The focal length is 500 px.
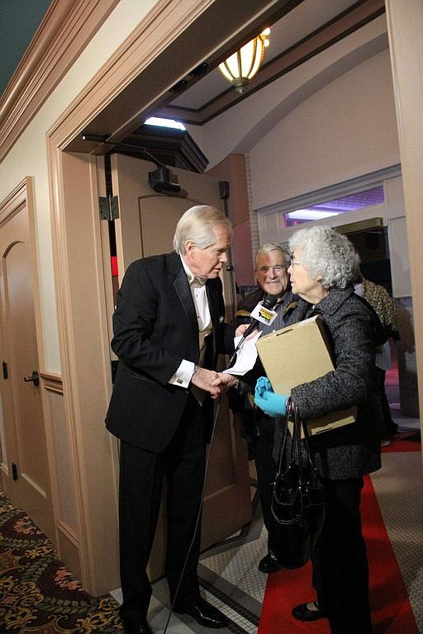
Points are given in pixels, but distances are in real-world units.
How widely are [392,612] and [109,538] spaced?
1.30 metres

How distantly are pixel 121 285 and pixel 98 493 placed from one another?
1019mm

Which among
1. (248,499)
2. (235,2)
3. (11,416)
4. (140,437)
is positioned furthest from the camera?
(11,416)

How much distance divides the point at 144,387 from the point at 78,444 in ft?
2.16

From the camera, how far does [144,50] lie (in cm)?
170

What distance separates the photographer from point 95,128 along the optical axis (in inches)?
86.6

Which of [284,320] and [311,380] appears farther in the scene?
[284,320]

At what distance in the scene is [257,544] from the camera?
2.72 metres

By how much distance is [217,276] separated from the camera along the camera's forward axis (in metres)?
2.14

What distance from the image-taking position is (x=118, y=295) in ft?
6.80

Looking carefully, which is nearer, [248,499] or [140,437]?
[140,437]

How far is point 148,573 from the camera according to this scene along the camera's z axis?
239 cm

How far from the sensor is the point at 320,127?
5.54m

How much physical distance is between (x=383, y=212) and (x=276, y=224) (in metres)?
1.56

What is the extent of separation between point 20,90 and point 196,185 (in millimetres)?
1166

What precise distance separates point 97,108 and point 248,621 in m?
2.21

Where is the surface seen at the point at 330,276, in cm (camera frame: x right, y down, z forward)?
(39, -13, 162)

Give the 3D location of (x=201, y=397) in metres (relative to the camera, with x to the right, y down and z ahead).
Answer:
(-0.04, 0.34, 2.12)

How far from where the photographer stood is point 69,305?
2.35 meters

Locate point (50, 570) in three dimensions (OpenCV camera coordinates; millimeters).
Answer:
(-849, 1343, 2633)

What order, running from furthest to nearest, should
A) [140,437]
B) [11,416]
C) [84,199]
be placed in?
[11,416], [84,199], [140,437]

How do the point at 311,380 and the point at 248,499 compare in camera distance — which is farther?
the point at 248,499

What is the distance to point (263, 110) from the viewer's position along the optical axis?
5.81 meters
